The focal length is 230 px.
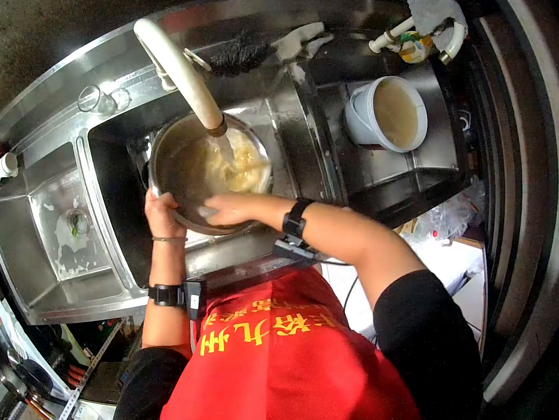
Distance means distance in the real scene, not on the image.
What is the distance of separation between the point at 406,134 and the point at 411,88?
0.556ft

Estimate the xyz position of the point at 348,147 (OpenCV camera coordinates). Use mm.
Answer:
(260, -225, 811)

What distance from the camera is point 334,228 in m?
0.310

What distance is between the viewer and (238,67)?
0.419 meters

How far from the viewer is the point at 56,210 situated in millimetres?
578

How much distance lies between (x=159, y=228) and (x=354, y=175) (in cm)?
70.4

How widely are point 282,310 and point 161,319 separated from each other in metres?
0.193

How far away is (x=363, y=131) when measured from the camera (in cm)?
66.9

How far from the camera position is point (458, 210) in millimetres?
1305

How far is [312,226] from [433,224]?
146.7 cm

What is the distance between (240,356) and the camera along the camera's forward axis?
22.7 cm

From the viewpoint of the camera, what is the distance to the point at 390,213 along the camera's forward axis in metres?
0.581

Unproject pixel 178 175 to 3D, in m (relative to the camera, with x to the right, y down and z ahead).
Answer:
(-0.225, -0.076, 0.480)

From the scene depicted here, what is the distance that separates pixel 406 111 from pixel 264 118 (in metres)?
0.493

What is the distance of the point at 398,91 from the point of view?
646 millimetres

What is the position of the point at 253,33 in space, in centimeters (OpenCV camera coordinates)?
(-4.6, -38.2, 39.5)

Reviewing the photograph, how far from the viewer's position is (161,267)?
1.090 feet
